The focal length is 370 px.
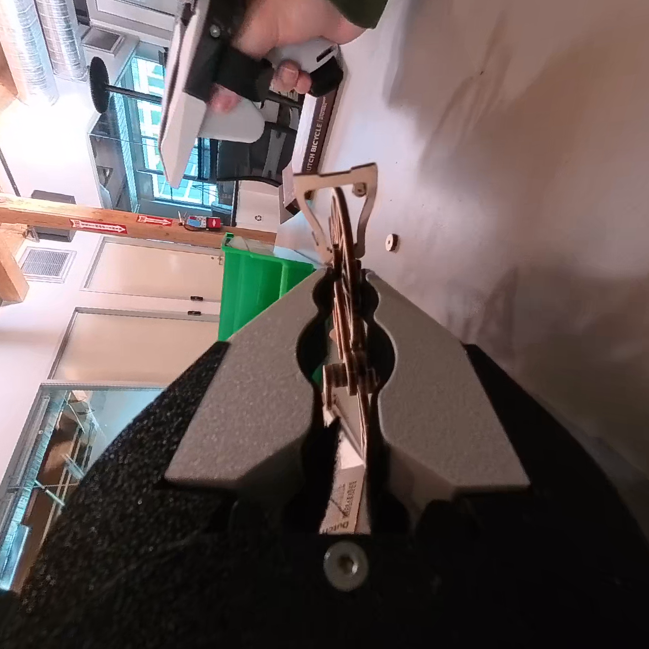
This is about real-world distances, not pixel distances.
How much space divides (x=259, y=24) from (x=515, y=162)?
0.184 meters

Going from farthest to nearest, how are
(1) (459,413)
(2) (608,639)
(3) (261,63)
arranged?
(3) (261,63) > (1) (459,413) > (2) (608,639)

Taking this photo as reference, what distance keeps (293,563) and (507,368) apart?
0.340 ft

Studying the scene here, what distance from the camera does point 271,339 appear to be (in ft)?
0.321

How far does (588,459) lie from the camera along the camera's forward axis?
0.066 meters

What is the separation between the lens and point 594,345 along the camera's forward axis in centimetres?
9.7

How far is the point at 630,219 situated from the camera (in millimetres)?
89

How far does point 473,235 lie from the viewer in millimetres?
150

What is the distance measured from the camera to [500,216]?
13.5cm

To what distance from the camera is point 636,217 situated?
8.8cm

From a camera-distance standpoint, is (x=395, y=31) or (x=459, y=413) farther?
(x=395, y=31)

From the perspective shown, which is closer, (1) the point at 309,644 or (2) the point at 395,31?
(1) the point at 309,644

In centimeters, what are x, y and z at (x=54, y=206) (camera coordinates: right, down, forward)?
(-241.9, -107.3, 341.1)

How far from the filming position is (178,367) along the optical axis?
430.0 centimetres

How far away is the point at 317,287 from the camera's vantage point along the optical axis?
11.8 centimetres

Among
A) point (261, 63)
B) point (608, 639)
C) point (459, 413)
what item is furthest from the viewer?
point (261, 63)

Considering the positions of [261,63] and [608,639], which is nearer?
[608,639]

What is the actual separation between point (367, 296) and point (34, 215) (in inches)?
167.09

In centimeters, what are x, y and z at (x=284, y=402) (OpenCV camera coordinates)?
(-0.8, 1.6, 8.0)

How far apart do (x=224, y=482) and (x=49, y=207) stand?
4251 mm

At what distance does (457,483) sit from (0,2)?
5.401 meters

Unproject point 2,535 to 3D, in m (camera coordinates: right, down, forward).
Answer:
(-2.602, 1.699, 3.211)

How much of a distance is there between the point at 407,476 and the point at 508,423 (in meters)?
0.024
